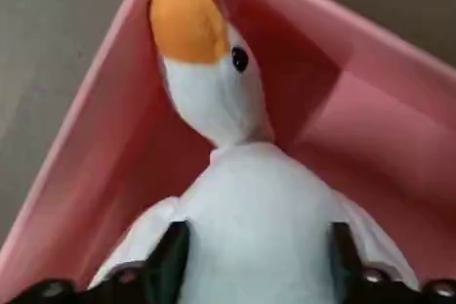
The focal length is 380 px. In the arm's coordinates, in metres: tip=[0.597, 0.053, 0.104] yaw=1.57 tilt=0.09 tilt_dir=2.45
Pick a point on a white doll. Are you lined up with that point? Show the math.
White doll: at (252, 258)
Where the gripper would land: (261, 235)
Gap right in the image: about -0.003 m
Gap up in the image: about 0.002 m
Image right, in the arm's axes = (cos(yaw), sin(yaw)) = (cos(1.57), sin(1.57)) = (0.001, 1.000)
Image up, in the arm's axes = (-sin(yaw), cos(yaw)) = (-1.000, 0.001)
Move = gap right * image right + gap up * image up = -0.003 * (0.001, 1.000) + 0.002 * (-1.000, 0.001) = (-0.002, -0.003) m
Goal = tip + move = (0.597, 0.053) + (-0.002, -0.003) = (0.595, 0.050) m
Length of the move = sqrt((-0.002)^2 + (-0.003)^2) = 0.004 m
Lined up (within 0.02 m)? 0.004 < 0.02, so yes
